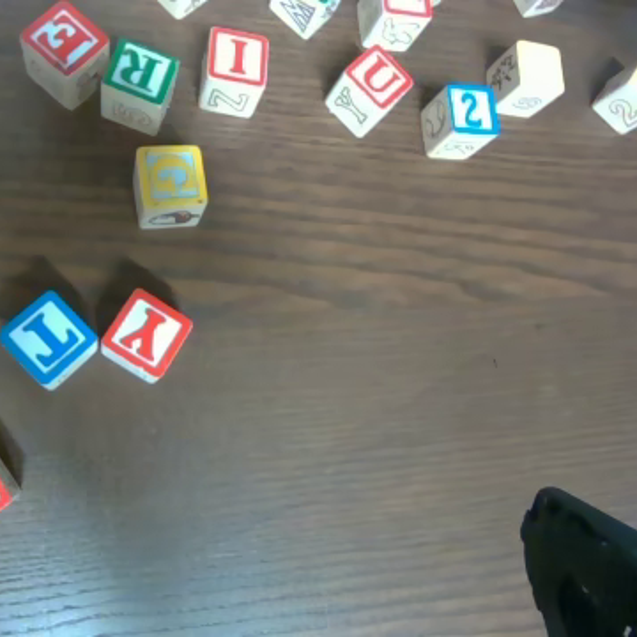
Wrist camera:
- Looking at the image, is the blue block at pixel [48, 337] situated on the gripper's left or right?
- left
- gripper pushed 300mm where it points... still short of the blue block at pixel [48, 337]?
- no
